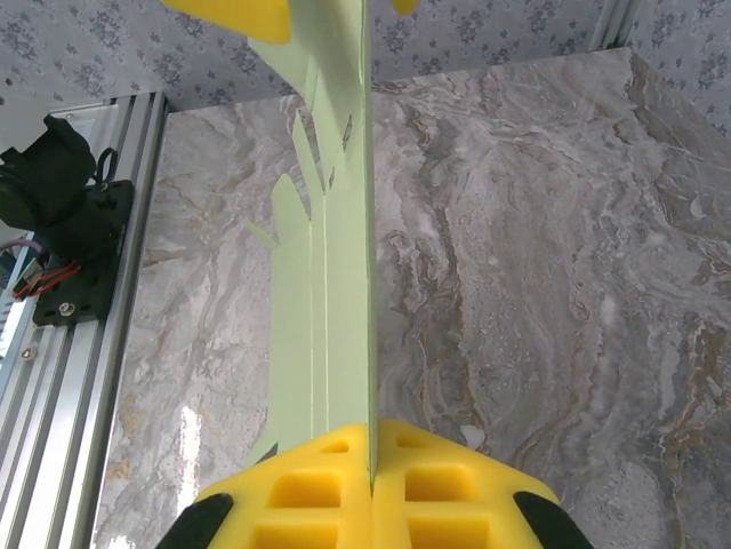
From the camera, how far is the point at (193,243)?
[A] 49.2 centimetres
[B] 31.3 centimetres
A
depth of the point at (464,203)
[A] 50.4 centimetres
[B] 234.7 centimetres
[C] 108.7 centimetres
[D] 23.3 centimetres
A
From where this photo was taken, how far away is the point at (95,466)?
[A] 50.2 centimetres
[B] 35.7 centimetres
B
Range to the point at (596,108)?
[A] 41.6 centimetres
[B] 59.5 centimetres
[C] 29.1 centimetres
B
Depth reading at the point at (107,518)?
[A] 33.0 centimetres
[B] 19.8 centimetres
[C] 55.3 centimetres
A
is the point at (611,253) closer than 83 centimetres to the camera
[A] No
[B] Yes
B
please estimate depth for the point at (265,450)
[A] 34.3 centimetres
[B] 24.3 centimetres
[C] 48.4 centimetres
A
